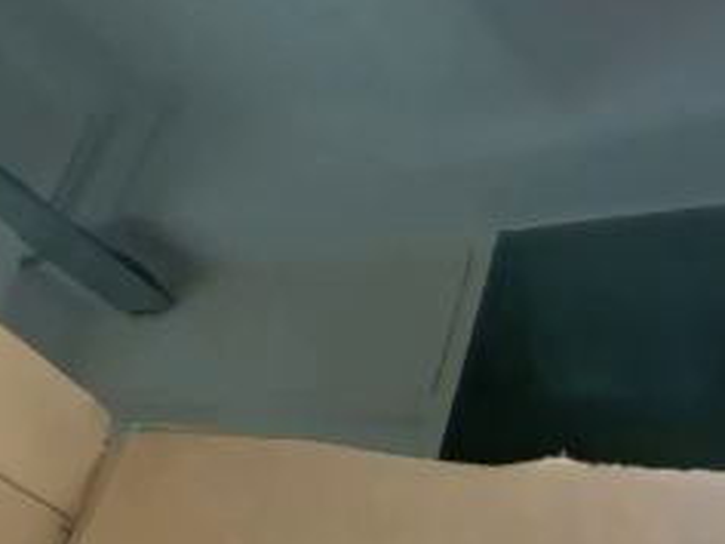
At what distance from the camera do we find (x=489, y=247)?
2937mm

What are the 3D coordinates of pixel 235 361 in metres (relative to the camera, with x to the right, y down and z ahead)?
(-0.431, 0.299, 3.353)

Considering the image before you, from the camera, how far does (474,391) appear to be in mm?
2646

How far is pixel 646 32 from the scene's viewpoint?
7.626ft

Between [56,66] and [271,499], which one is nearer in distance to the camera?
[271,499]

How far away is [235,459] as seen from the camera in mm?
962

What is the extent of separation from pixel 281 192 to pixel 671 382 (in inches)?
58.15

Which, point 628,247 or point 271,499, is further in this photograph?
point 628,247

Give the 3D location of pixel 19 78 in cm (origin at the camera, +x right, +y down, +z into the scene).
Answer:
(-126.4, -72.6, 354.6)

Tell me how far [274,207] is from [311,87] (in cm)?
60.8

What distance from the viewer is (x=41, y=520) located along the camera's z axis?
1.057 m

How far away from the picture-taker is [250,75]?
3.018 meters

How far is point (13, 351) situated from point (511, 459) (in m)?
1.584

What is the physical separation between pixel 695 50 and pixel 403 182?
0.995 m

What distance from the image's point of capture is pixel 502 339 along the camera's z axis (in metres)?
2.705

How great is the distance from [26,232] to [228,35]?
1.052 m

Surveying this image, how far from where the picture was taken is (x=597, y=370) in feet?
8.099

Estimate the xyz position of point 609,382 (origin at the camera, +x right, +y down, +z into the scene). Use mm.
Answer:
(526, 246, 2420)

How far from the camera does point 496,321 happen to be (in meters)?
2.759

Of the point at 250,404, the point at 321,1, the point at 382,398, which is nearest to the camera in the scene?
the point at 321,1

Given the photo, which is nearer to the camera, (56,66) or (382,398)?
(382,398)

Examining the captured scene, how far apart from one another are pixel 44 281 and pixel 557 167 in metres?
1.930

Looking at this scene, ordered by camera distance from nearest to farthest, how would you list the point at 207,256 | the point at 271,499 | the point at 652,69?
the point at 271,499 < the point at 652,69 < the point at 207,256
